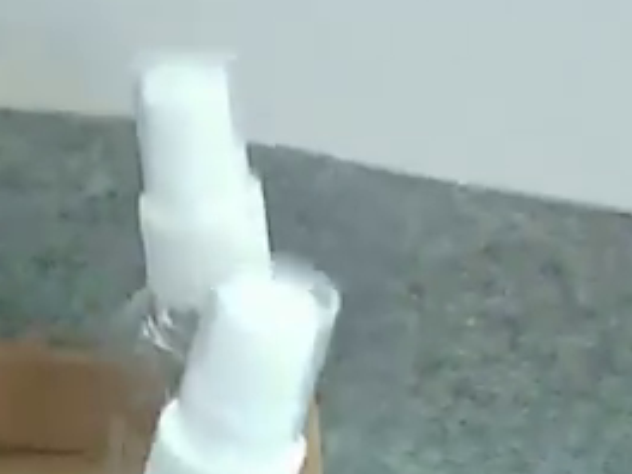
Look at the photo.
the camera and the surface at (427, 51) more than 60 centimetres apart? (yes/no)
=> no
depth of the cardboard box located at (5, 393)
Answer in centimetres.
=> ~27.5 centimetres
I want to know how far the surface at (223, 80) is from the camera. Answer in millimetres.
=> ~187 millimetres
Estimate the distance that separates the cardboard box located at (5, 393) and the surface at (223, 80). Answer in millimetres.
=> ~129 millimetres
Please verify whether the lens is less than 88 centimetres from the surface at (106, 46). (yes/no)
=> yes
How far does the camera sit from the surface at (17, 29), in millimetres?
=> ~376 millimetres
